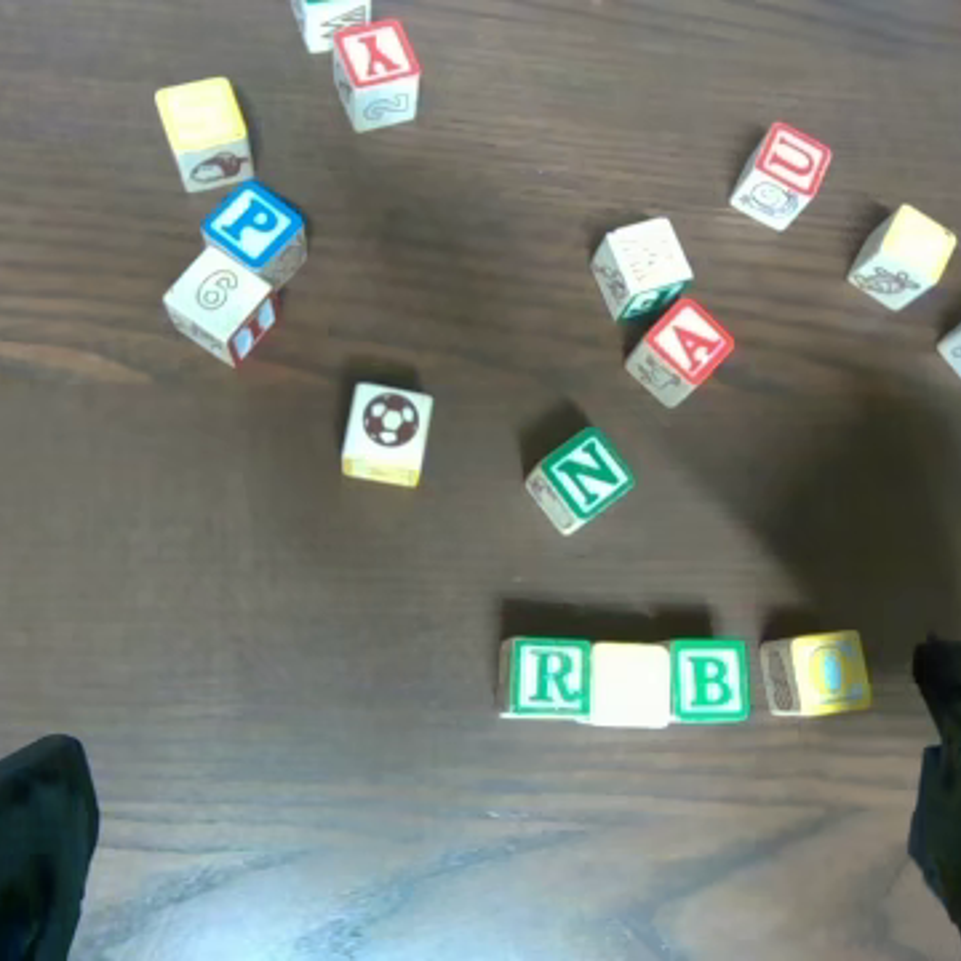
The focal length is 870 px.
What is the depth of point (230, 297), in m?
0.33
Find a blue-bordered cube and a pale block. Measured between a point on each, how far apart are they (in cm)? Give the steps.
Blue-bordered cube: at (252, 228), depth ≈ 33.8 cm
Pale block: at (377, 70), depth ≈ 36.5 cm
Gap in the image plane ≈ 8.7 cm
Depth gap = 36.5 - 33.8 = 2.7 cm
Straight-line distance = √(gap in the image plane² + depth gap²) = √(8.7² + 2.7²) = 9.1 cm
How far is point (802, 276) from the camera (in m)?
0.41
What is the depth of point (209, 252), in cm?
33.3
